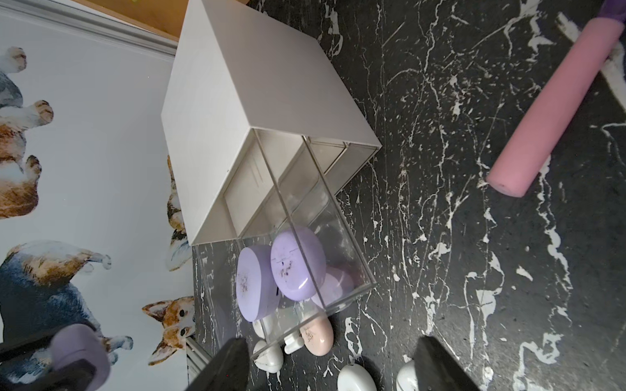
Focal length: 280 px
(1) Which has the lower depth value, pixel (424, 219) or pixel (370, 201)? Answer in a sentence.
Solution: Of pixel (370, 201) and pixel (424, 219), the one nearer the lens is pixel (424, 219).
(2) I want to know how far pixel (157, 238) is from the camera. I need it in m. Answer in a sentence.
Solution: Seen from the camera, pixel (157, 238) lies at a depth of 0.751 m.
(3) Let me know the depth of pixel (309, 92). I need it in m. Answer in a sentence.
Solution: Looking through the camera, pixel (309, 92) is about 0.264 m away.
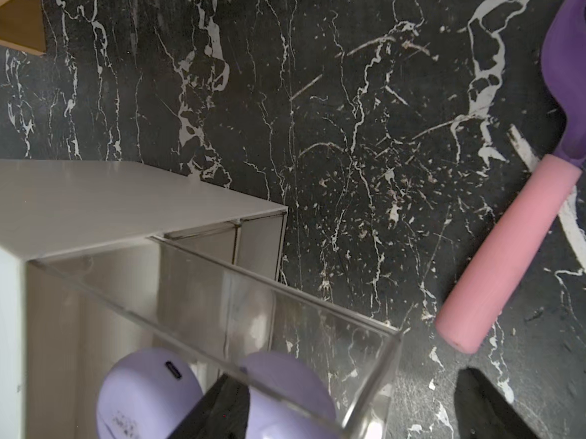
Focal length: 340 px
(4) Which has the lower depth value, pixel (405, 309) or pixel (112, 415)? Answer in a sentence.
Solution: Of pixel (112, 415) and pixel (405, 309), the one nearer the lens is pixel (112, 415).
(5) I want to know how far pixel (137, 149) is from the camera. I need it in m. Answer in a sentence.
Solution: Seen from the camera, pixel (137, 149) lies at a depth of 0.326 m.
(6) Let me know the depth of pixel (413, 426). I need it in m. Answer in a sentence.
Solution: Looking through the camera, pixel (413, 426) is about 0.210 m away.
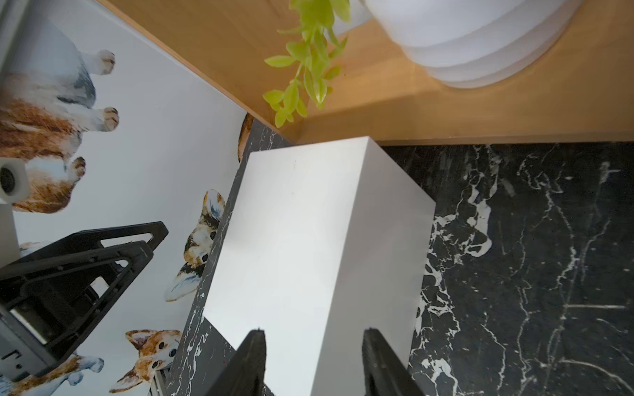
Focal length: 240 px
(7) Which has the lower depth value, pixel (541, 255) or pixel (459, 211)? Answer in a sentence.
Solution: Of pixel (459, 211) and pixel (541, 255), the one nearer the lens is pixel (541, 255).
(8) I want to know how far pixel (90, 217) is from the camera. I need it in m. Answer in a sentence.
Solution: Seen from the camera, pixel (90, 217) lies at a depth of 0.489 m.
(9) Let me know the depth of pixel (306, 171). I need it in m. Answer in a sentence.
Solution: Looking through the camera, pixel (306, 171) is about 0.192 m away.
